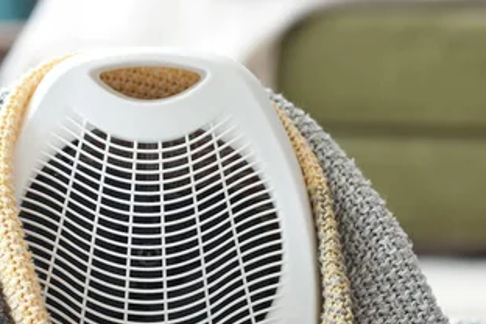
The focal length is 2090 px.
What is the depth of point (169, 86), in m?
1.325
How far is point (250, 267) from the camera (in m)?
1.292
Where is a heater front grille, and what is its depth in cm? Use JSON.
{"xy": [154, 251], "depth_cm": 128.3}
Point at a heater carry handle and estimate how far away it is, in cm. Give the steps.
Position in the image: (161, 109)
Opposite edges: (49, 94), (262, 91)
Span in pixels = √((262 − 49)² + (94 − 91)²) = 213 px
True span ≈ 13.1 cm
Distance from the camera = focal length × true span ÷ span in pixels = 2090 × 13.1 ÷ 213 = 128.5 cm
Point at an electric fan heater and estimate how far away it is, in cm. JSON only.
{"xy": [176, 246], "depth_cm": 128.4}
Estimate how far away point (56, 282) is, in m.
1.289
